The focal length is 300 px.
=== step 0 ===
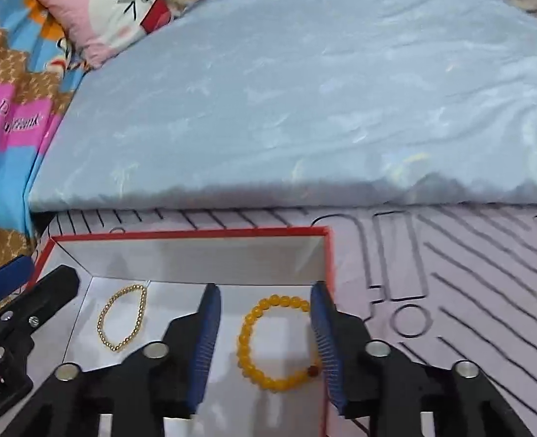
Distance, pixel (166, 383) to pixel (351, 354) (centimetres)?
5.2
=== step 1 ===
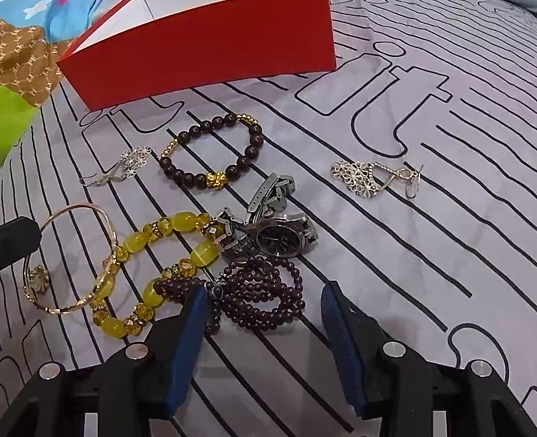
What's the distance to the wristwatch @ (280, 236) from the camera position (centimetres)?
13.3
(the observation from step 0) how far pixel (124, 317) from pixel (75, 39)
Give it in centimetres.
73.6
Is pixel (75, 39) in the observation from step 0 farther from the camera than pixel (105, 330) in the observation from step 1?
Yep
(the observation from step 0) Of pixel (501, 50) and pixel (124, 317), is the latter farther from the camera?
Nope
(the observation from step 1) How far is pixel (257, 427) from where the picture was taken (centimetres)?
10.2
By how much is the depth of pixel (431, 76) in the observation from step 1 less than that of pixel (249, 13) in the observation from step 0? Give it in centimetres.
41.9
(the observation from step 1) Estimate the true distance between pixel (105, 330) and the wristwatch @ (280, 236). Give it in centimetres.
10.1
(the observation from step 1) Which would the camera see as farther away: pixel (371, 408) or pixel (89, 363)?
pixel (89, 363)
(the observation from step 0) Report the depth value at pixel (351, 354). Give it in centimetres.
7.9
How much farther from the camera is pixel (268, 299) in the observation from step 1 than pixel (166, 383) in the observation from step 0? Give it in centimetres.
5.9
